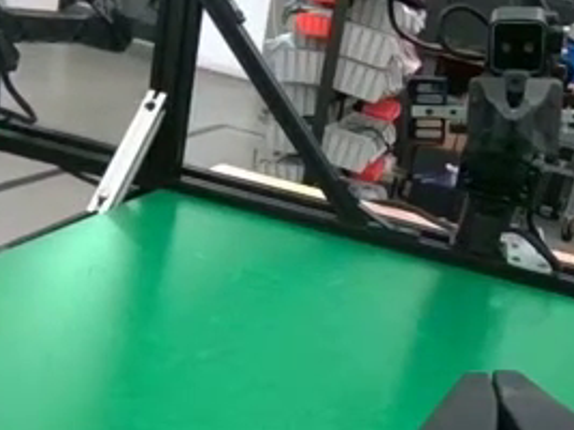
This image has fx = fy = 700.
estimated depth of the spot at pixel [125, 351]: 17.8 in.
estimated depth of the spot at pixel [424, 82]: 23.3 in.
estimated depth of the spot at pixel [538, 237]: 29.5 in.
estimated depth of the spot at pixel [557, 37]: 22.4 in.
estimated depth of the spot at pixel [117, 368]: 17.0 in.
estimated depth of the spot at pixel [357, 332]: 21.0 in.
